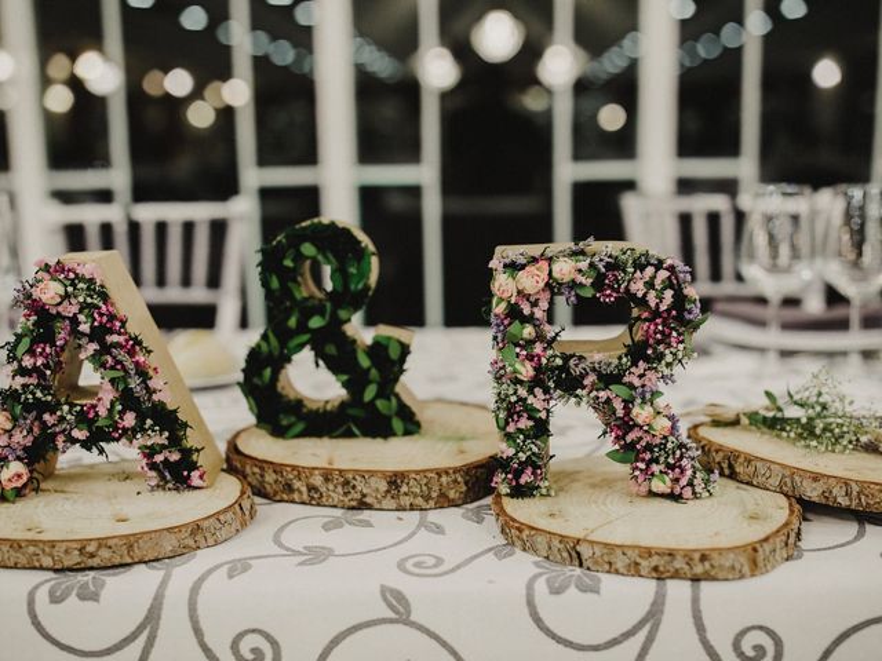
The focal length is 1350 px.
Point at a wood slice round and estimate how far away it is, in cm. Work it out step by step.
Position in the image: (649, 526)
Endpoints: (495, 512), (795, 537)
Apparent span = sqrt((795 - 495)^2 + (537 - 512)^2) = 301 px
Physical span ≈ 24.4 cm
Distance = focal length * physical span / apparent span = 1350 * 24.4 / 301 = 109.4 cm
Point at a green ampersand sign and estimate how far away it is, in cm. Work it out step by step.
Position in the image: (325, 340)
Endpoints: (306, 222), (345, 434)
Apparent span = sqrt((345 - 306)^2 + (434 - 222)^2) = 216 px
Physical span ≈ 20.8 cm
Distance = focal length * physical span / apparent span = 1350 * 20.8 / 216 = 130.0 cm
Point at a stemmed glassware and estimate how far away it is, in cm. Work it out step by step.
Position in the image: (777, 249)
Endpoints: (772, 365), (782, 183)
Apparent span = sqrt((782 - 772)^2 + (365 - 183)^2) = 182 px
Physical span ≈ 20.9 cm
Distance = focal length * physical span / apparent span = 1350 * 20.9 / 182 = 155.0 cm
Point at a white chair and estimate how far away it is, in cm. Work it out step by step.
Position in the image: (195, 255)
Endpoints: (157, 203), (237, 328)
Apparent span = sqrt((237 - 157)^2 + (328 - 203)^2) = 148 px
Physical span ≈ 27.6 cm
Distance = focal length * physical span / apparent span = 1350 * 27.6 / 148 = 251.8 cm
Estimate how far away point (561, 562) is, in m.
1.088
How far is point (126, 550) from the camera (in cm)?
110.1
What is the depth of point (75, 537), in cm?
110.1
